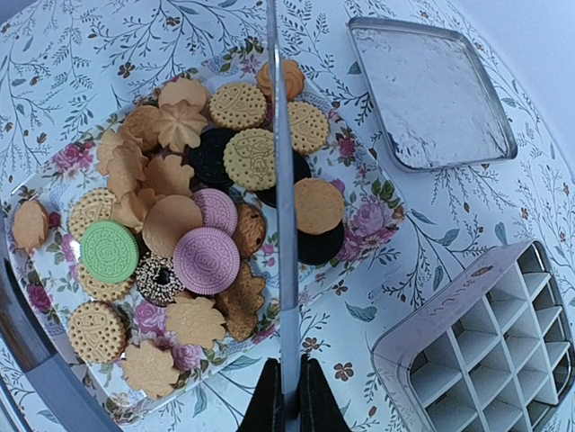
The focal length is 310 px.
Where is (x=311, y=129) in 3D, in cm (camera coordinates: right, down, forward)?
(1.8, -6.9, 24.0)

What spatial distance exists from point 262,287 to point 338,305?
0.062m

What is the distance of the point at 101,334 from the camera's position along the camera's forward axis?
18.2 cm

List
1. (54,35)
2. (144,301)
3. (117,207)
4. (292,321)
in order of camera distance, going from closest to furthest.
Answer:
(292,321), (117,207), (144,301), (54,35)

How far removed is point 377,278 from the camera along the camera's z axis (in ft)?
0.778

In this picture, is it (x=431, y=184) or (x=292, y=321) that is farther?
(x=431, y=184)

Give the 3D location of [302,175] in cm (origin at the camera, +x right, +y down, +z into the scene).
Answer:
(1.0, -2.8, 22.5)

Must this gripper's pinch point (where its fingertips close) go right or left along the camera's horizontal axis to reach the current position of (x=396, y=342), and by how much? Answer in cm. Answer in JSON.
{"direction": "right", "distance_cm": 7.8}

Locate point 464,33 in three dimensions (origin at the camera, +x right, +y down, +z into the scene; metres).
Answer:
(0.251, -0.257, 0.334)

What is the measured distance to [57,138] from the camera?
220 mm

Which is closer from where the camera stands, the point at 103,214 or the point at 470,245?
the point at 103,214

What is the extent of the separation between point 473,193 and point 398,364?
191 mm

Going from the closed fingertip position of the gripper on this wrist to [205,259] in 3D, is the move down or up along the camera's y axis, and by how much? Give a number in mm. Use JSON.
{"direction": "up", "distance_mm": 23}

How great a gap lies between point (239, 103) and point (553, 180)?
0.405 metres

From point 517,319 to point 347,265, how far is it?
0.171m

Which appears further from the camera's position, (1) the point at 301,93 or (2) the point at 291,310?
(1) the point at 301,93

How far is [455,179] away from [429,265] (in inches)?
3.66

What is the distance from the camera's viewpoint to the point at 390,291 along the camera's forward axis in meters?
0.236

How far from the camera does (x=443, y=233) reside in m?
0.256

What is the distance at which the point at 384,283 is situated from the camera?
237 millimetres

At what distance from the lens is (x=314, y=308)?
0.225 m

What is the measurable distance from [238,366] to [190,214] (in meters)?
0.116

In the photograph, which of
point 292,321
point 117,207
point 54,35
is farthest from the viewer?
point 54,35

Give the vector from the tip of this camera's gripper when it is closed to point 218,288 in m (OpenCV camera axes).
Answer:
(-0.047, -0.004, 0.101)

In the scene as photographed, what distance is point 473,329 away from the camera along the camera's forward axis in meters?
0.219

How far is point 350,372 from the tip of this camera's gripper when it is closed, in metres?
0.151

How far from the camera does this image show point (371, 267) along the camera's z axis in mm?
238
